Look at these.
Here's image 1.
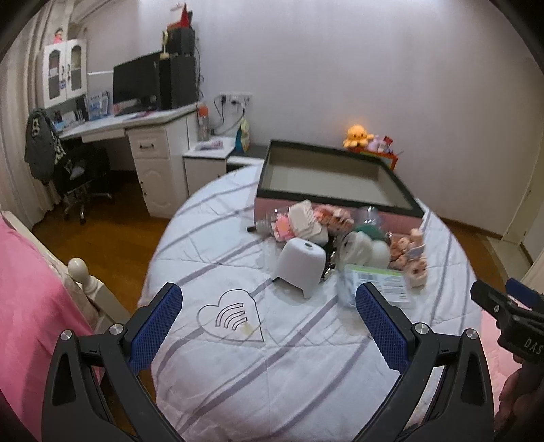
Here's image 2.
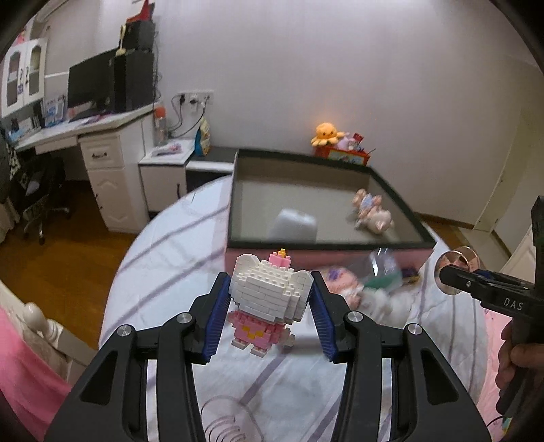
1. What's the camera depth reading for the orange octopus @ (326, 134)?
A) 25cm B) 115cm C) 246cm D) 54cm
B) 115cm
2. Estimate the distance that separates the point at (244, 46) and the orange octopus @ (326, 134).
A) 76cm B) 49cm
A) 76cm
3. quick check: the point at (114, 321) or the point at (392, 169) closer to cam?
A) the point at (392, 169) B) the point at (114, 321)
B) the point at (114, 321)
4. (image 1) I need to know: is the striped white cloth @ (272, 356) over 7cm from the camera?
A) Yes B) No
A) Yes
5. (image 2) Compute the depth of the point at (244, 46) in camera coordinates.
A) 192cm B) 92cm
B) 92cm
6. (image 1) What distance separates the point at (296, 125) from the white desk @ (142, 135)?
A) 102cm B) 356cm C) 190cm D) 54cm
A) 102cm
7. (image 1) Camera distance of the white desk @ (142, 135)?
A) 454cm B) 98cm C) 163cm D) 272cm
B) 98cm
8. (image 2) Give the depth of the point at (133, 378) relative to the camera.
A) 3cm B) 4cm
B) 4cm
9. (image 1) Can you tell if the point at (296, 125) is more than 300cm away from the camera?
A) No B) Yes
A) No
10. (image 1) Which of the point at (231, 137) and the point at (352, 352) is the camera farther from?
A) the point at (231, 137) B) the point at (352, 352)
A) the point at (231, 137)
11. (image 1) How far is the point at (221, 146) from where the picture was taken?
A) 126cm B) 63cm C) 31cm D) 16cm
A) 126cm
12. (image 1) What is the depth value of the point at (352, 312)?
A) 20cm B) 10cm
A) 20cm
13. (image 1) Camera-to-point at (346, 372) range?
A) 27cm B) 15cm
B) 15cm
